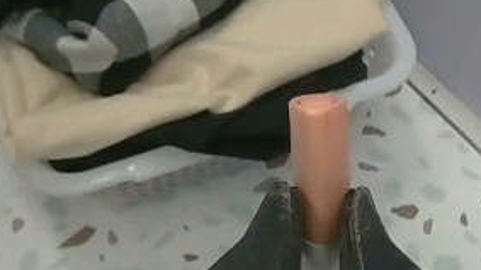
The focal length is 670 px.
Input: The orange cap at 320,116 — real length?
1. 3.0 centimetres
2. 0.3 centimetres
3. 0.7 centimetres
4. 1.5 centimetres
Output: 1
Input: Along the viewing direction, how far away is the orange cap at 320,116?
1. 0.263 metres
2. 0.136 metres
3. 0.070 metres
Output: 2
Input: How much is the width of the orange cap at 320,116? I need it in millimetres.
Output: 12 millimetres
